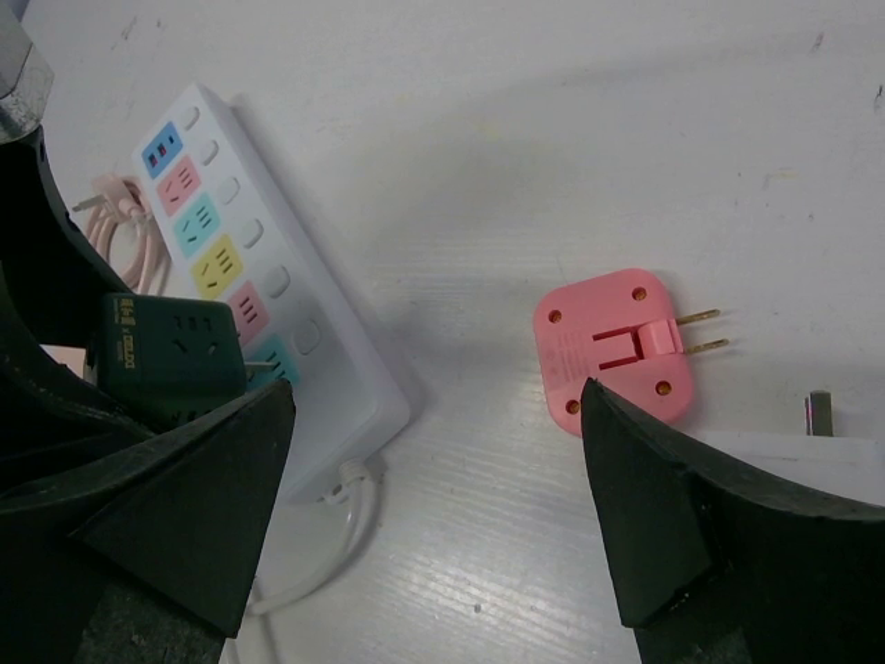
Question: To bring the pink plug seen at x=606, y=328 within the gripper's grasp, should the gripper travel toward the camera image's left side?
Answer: no

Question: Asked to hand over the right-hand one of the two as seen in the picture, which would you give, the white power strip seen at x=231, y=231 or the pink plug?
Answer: the pink plug

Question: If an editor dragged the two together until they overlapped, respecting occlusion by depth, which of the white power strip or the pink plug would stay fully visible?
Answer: the pink plug

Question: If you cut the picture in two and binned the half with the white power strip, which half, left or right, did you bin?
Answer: left

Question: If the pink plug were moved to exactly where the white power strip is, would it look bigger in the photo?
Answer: no

